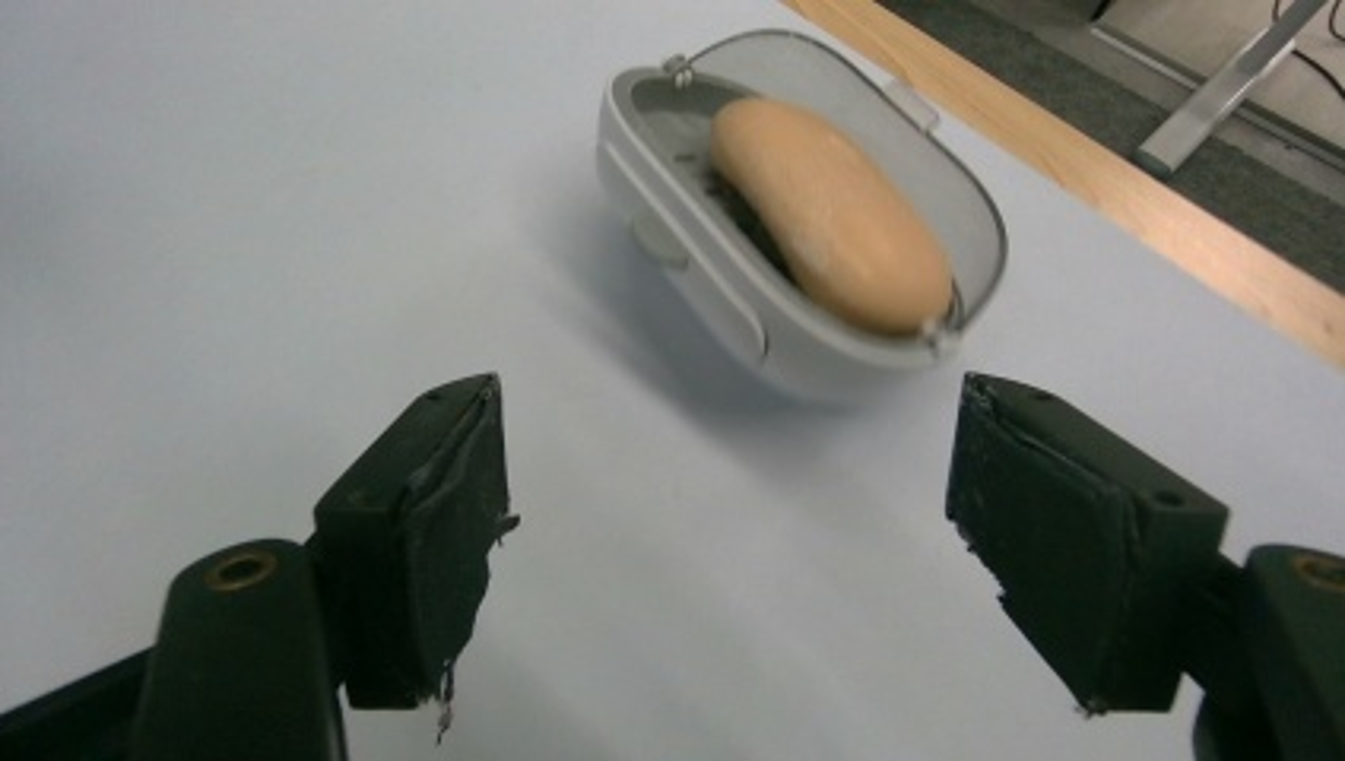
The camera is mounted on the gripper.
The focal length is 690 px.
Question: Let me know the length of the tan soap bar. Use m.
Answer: close to 0.084 m

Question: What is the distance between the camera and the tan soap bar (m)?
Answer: 0.179 m or so.

